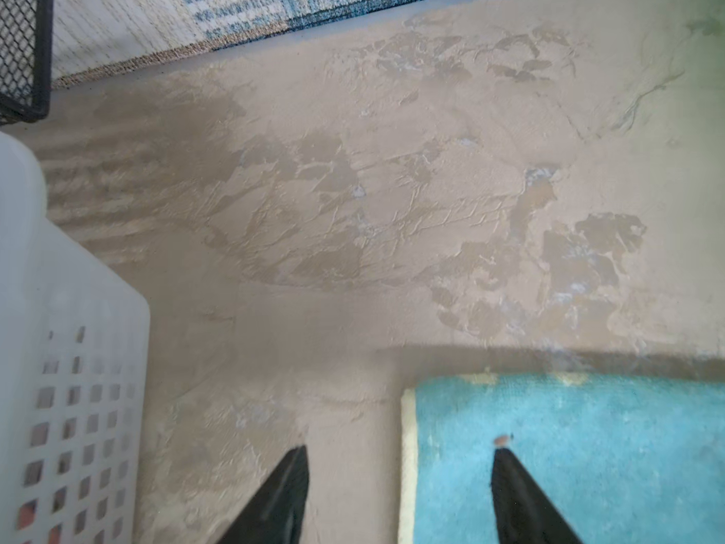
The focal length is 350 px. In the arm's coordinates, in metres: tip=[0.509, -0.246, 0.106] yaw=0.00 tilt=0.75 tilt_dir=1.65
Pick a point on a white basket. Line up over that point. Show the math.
White basket: at (16, 380)
Where the gripper would land: (408, 396)
Gap right in the picture ≈ -0.101 m
Gap up in the picture ≈ 0.013 m
Picture right, in the arm's axes = (cos(yaw), sin(yaw)) = (cos(0.00), sin(0.00)) = (1.000, 0.000)
Picture up, in the arm's axes = (-sin(yaw), cos(yaw)) = (0.000, 1.000)
Move = gap right × picture right + gap up × picture up = -0.101 × (1.000, 0.000) + 0.013 × (0.000, 1.000) = (-0.101, 0.013) m
Goal = tip + move = (0.509, -0.246) + (-0.101, 0.013) = (0.408, -0.233) m
Length of the move = √((-0.101)² + 0.013²) = 0.102 m
Already lined up (within 0.02 m)? 0.102 ≥ 0.02, so no
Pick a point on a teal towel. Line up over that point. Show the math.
Teal towel: at (668, 466)
Where the gripper would land: (408, 396)
Gap right in the picture ≈ 0.120 m
Gap up in the picture ≈ -0.029 m
Picture right, in the arm's axes = (cos(yaw), sin(yaw)) = (cos(0.00), sin(0.00)) = (1.000, 0.000)
Picture up, in the arm's axes = (-sin(yaw), cos(yaw)) = (0.000, 1.000)
Move = gap right × picture right + gap up × picture up = 0.120 × (1.000, 0.000) + (-0.029) × (0.000, 1.000) = (0.120, -0.029) m
Goal = tip + move = (0.509, -0.246) + (0.120, -0.029) = (0.629, -0.275) m
Length of the move = √(0.120² + (-0.029)²) = 0.123 m
Already lined up (within 0.02 m)? 0.123 ≥ 0.02, so no
